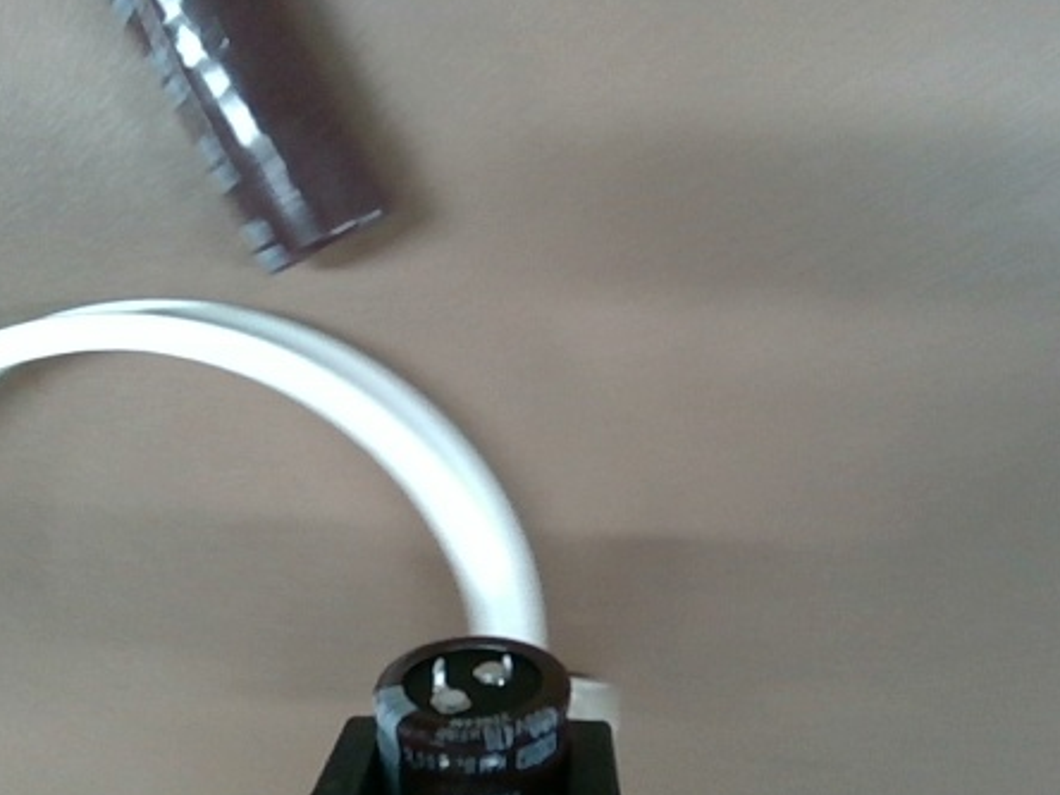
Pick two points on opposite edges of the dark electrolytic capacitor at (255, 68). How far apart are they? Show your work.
Real span ~ 2.6 cm
Endpoints: (179, 109), (304, 43)
Span in the image = sqrt((304 - 179)**2 + (109 - 43)**2) = 141 px
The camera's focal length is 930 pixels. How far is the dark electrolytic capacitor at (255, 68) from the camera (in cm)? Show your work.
Depth = focal length * real span / span in the image = 930 * 2.6 / 141 = 17.1 cm
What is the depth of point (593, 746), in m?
0.149
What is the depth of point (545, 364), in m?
0.202
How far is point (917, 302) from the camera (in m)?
0.197
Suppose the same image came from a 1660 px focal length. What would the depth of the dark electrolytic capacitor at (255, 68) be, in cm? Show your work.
Depth = focal length * real span / span in the image = 1660 * 2.6 / 141 = 30.6 cm
